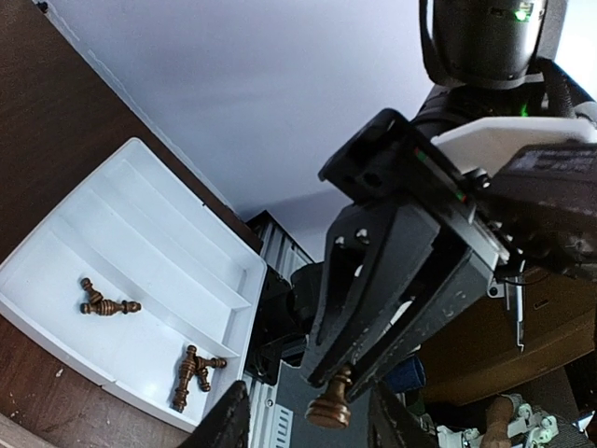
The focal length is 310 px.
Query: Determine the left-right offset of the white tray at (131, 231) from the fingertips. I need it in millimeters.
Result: 215 mm to the left
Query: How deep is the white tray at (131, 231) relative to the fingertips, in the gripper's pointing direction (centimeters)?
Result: 24.6 cm
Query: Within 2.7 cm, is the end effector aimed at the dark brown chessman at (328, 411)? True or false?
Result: True
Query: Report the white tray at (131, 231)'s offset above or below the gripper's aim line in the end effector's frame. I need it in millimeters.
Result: 51 mm down
